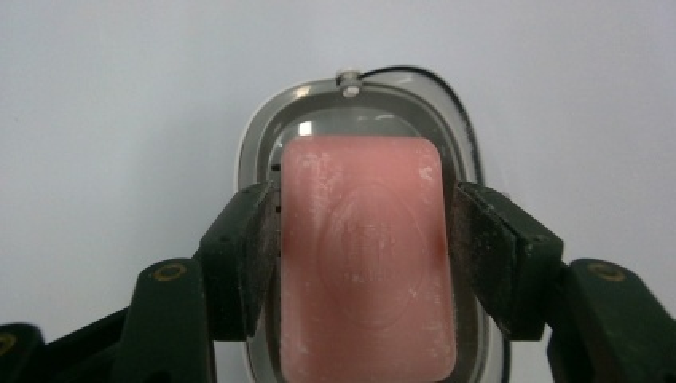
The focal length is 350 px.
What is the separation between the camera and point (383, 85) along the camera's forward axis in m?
0.13

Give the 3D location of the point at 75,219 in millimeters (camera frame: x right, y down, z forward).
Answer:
(-133, 14, 175)

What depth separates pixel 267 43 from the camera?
0.19 metres

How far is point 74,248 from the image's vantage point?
0.17 m

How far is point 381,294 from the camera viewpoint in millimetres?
88

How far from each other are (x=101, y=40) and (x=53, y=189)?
88mm

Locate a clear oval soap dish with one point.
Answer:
(375, 78)

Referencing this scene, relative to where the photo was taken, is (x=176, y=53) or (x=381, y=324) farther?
(x=176, y=53)

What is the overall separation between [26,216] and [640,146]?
0.31 meters

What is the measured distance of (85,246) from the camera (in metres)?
0.17

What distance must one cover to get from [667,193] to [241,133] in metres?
0.20

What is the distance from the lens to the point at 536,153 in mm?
167

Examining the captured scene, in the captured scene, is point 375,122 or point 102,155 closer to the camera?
point 375,122

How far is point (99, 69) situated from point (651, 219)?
0.953 feet

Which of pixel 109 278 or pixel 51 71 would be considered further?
pixel 51 71

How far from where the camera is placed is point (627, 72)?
172 mm

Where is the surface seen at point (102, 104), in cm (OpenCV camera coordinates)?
(-12.8, -4.7, 18.8)

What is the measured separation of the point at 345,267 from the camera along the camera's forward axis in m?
0.09
